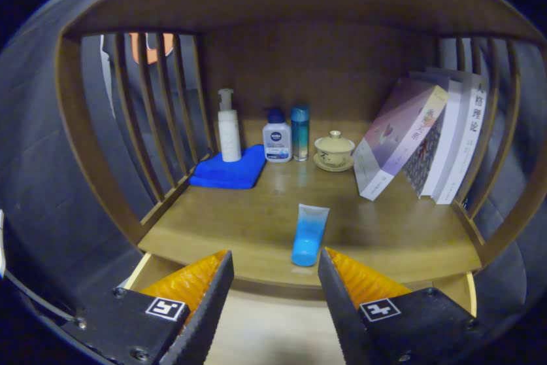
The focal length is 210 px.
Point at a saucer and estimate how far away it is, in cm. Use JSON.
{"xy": [343, 167], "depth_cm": 40.5}
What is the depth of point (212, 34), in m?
0.365
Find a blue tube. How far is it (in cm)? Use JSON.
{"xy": [308, 235], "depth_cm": 23.7}
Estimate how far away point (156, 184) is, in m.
0.313
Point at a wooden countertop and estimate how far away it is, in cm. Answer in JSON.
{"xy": [248, 225], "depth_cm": 29.4}
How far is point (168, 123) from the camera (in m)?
0.349
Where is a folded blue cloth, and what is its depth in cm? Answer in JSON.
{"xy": [230, 173], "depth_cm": 39.3}
